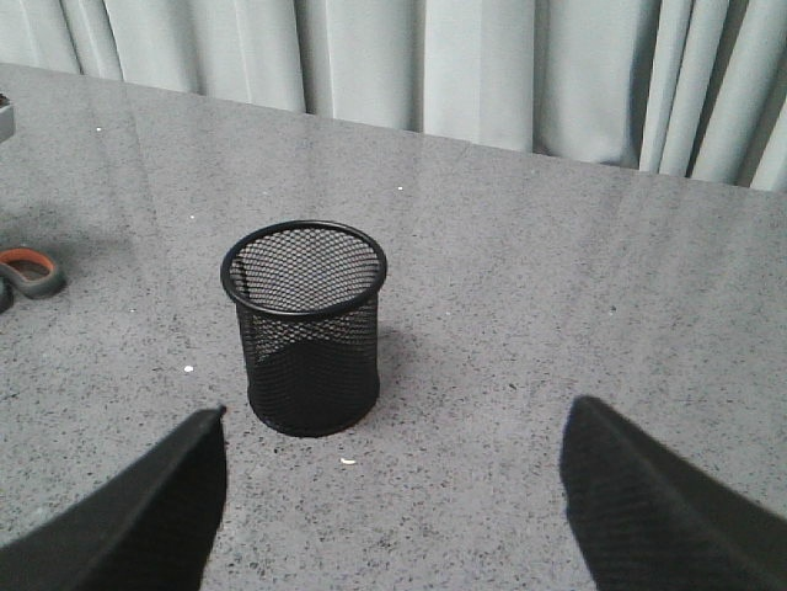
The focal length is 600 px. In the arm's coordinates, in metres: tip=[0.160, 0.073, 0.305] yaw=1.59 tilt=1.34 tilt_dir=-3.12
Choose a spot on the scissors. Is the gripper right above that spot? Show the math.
Scissors: pixel (28, 270)
Spot straight below the gripper: below the picture
Error right in the picture ≈ -0.276 m
Error up in the picture ≈ 0.314 m
Picture right, in the arm's axes = (cos(yaw), sin(yaw)) = (cos(1.59), sin(1.59)) = (-0.019, 1.000)
Picture up, in the arm's axes = (-sin(yaw), cos(yaw)) = (-1.000, -0.019)
Move = error right * picture right + error up * picture up = -0.276 * (-0.019, 1.000) + 0.314 * (-1.000, -0.019) = (-0.309, -0.282) m
Goal = tip + move = (0.160, 0.073) + (-0.309, -0.282) = (-0.149, -0.209) m
Distance to move = sqrt((-0.309)^2 + (-0.282)^2) = 0.418 m
Lined up (within 0.02 m)? 0.418 >= 0.02, so no
